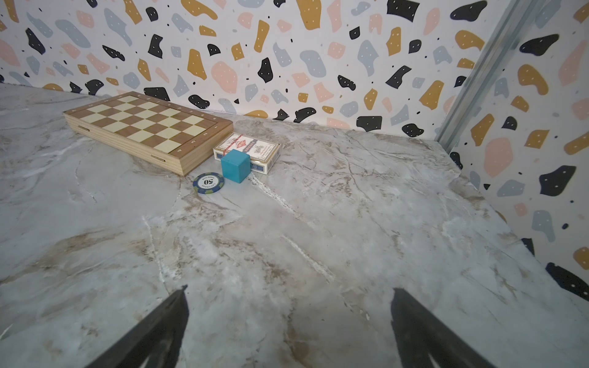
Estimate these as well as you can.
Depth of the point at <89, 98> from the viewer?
Roughly 44.6cm from the viewpoint.
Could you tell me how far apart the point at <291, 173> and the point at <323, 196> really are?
It's about 6.1cm.
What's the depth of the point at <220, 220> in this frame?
It's 24.2cm away.
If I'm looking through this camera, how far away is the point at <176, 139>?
Somewhere near 30.2cm.
